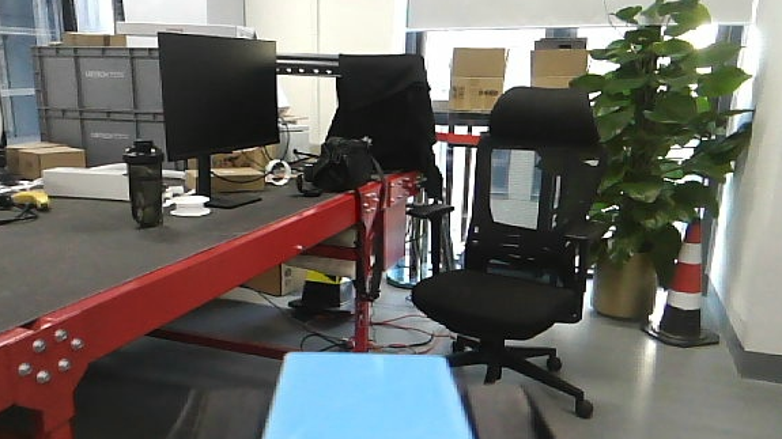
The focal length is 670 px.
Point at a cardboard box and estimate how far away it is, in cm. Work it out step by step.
Location: (478, 65)
Endpoints: (476, 109), (479, 48)
Apparent span = sqrt((479 - 476)^2 + (109 - 48)^2) = 61 px
Physical span ≈ 27.3 cm
Distance = focal length * physical span / apparent span = 670 * 27.3 / 61 = 299.9 cm
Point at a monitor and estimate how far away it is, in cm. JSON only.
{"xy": [218, 79], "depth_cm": 184.8}
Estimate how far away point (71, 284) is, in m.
1.238
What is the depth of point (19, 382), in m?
1.014
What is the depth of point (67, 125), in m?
2.429
